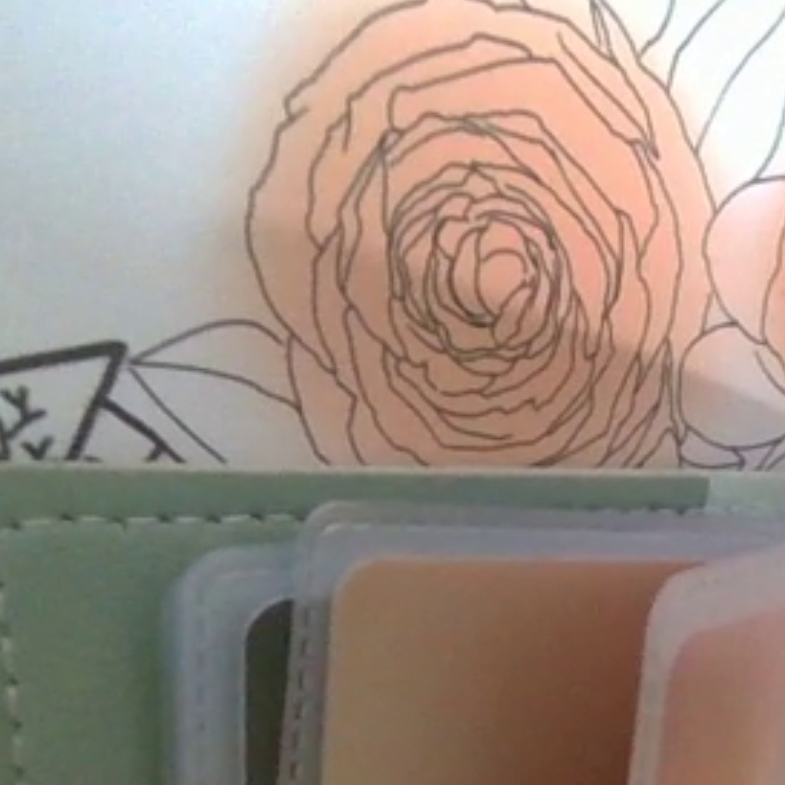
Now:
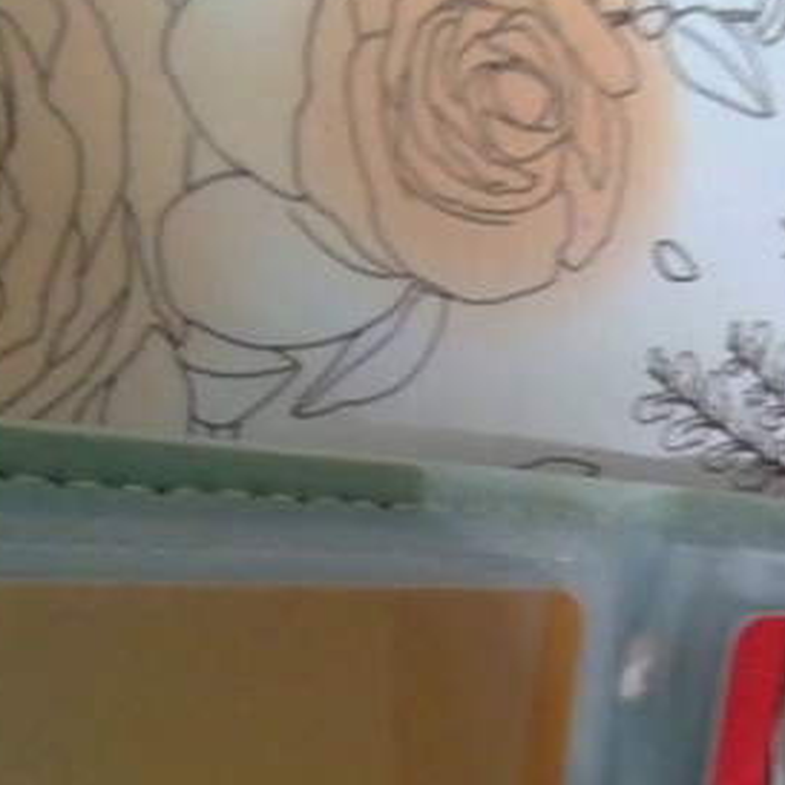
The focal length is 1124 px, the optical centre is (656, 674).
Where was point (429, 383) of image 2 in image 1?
out of view
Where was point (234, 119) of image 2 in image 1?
[735, 286]
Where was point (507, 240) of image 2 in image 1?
out of view
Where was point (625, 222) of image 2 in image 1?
out of view
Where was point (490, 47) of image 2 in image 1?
out of view
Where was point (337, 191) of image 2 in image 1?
[783, 338]
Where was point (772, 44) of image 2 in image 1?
out of view
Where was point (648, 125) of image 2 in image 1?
out of view
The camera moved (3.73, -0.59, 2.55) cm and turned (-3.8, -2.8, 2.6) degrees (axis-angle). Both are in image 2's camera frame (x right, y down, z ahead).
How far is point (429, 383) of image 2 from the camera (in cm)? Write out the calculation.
Match in image 1: out of view, so can't triangulate
Estimated depth ≈ 8.4 cm
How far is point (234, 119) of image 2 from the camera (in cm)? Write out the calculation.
Match in image 1: (735, 286)
Lens distortion: small
With the camera's turn undone = (735, 286) rotated by (3.8, 2.8, -2.6) degrees = (773, 194)
Disparity in x = 773 - 234 = 539 px
Pixels from centre = 773 - 656 = 117 px
Depth = (focal length · move right - pixels from centre · move ahead) / disparity = (1124 · 3.73 - 117 · 2.55) / 539 = (4192.52 - 298.35) / 539 = 3894.17 / 539 = 7.2 cm
